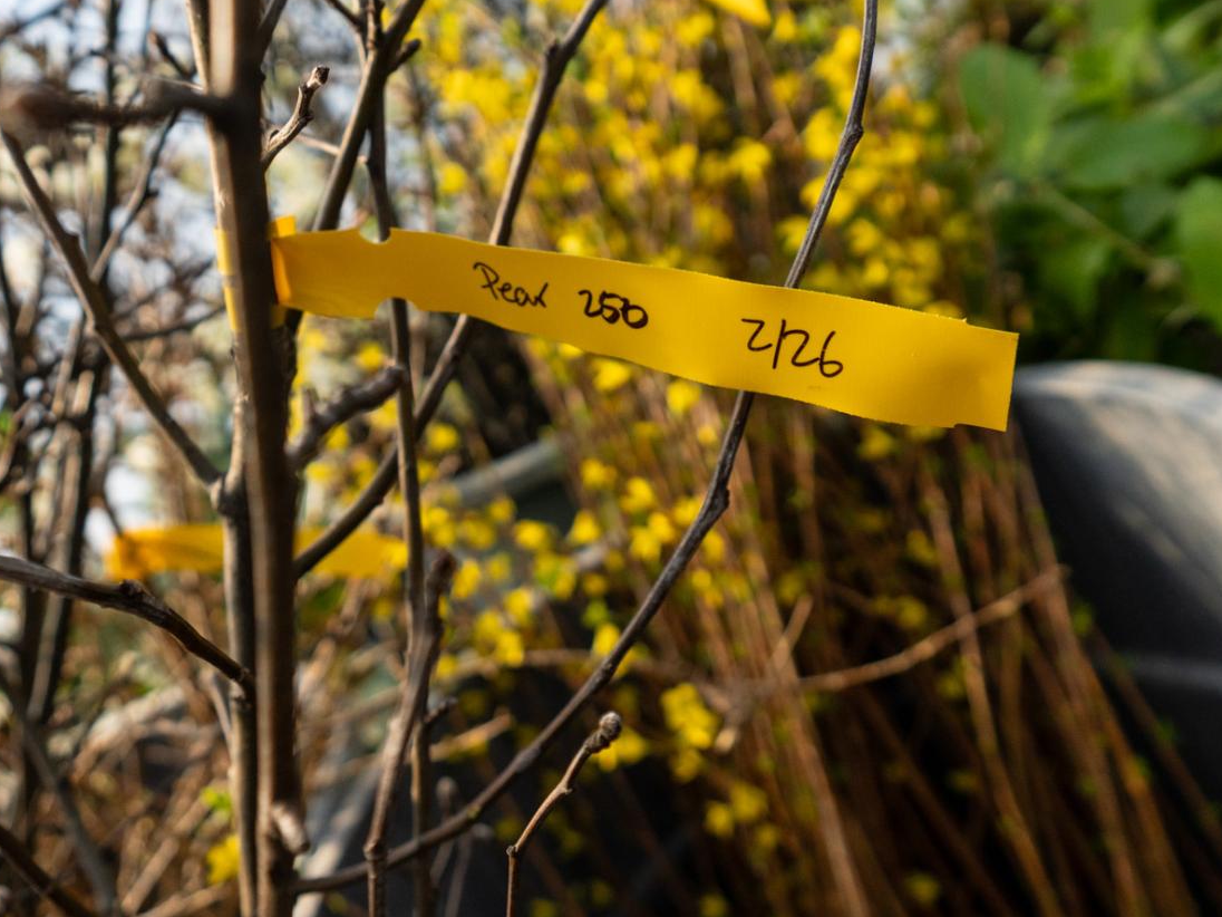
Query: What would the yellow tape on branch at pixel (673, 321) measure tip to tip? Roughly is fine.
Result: 0.20 m.
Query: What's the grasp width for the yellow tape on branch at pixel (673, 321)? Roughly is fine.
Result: Best guess: 0.03 m.
